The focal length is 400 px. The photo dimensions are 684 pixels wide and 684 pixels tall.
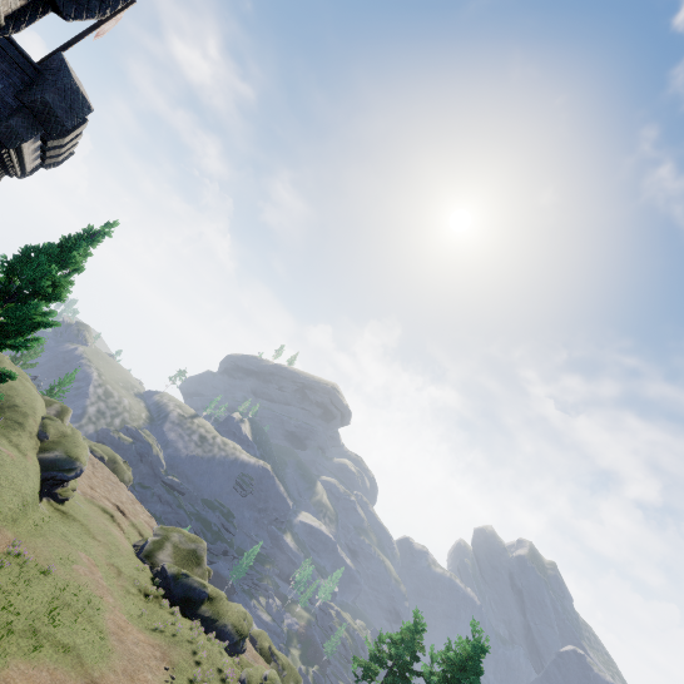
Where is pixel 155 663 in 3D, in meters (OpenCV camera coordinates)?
(-11.99, 20.77, 25.82)

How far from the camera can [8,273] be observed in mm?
12845

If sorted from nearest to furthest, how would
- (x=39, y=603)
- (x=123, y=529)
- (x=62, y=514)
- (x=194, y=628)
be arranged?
(x=39, y=603)
(x=194, y=628)
(x=62, y=514)
(x=123, y=529)

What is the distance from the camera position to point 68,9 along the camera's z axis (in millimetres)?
6743

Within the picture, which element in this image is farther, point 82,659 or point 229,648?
point 229,648

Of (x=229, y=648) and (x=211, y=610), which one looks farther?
(x=211, y=610)

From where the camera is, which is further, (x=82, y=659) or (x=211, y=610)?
(x=211, y=610)

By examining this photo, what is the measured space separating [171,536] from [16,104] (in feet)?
152

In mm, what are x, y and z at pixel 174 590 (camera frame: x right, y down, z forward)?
(-15633, 23340, 37519)

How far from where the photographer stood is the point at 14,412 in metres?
43.9

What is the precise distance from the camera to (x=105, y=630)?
25589 mm

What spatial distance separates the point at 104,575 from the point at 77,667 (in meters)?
14.4

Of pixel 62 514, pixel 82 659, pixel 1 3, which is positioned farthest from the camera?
pixel 62 514

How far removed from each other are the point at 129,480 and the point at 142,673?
5744 cm

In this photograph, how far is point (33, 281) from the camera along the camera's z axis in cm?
1300

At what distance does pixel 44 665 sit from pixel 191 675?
10.6 m

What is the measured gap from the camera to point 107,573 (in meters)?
34.4

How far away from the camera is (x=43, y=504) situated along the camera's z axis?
39869mm

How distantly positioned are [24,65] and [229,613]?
40387 mm

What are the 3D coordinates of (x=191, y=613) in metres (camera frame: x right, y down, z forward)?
(-13.46, 24.28, 35.74)

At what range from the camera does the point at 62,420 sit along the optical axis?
52.9 metres

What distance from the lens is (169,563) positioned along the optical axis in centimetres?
4355

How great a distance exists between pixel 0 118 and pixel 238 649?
39039 mm
